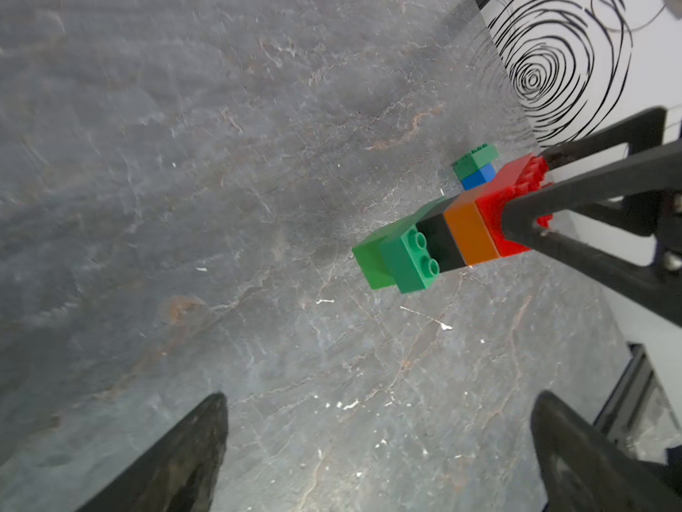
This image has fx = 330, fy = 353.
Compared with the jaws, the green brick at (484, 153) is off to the right.
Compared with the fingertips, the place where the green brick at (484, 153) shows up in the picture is higher.
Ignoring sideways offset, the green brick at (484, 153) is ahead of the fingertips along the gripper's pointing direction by 36.1 cm.
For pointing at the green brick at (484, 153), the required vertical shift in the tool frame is down.
